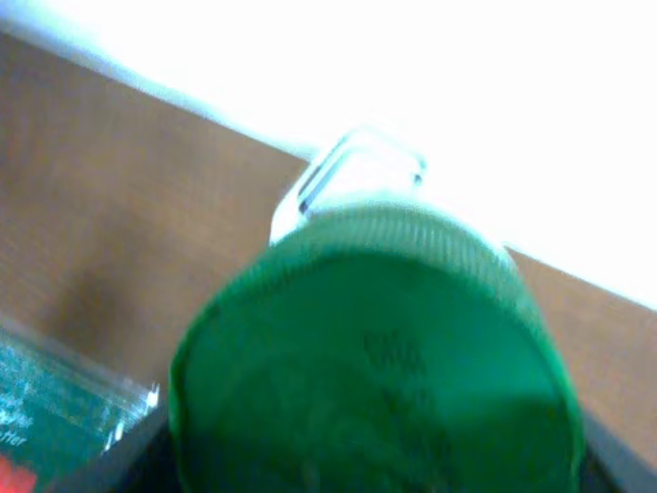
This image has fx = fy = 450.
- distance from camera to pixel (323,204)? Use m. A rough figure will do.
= 0.33
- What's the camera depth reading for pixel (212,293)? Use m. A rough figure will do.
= 0.37
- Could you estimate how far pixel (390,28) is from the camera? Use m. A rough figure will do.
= 0.31
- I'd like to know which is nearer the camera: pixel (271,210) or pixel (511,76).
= pixel (511,76)
